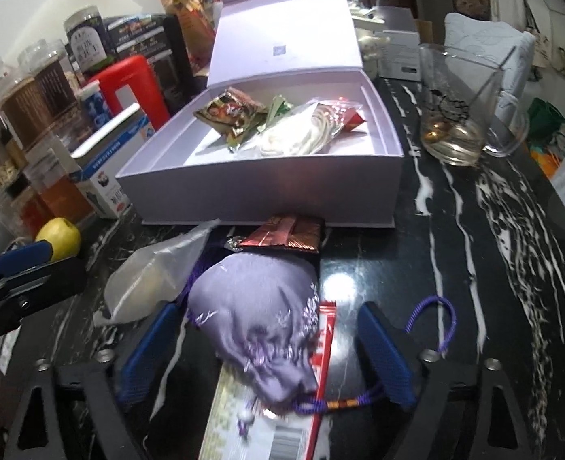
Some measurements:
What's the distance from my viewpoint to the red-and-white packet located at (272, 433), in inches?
Around 3.4 in
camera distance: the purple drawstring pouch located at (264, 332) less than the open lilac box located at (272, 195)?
Yes
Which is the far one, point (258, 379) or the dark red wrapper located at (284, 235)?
The dark red wrapper located at (284, 235)
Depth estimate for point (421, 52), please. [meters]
Around 0.154 m
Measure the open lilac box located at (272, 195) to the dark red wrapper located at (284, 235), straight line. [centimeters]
Around 4.2 cm
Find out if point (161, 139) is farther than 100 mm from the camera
Yes
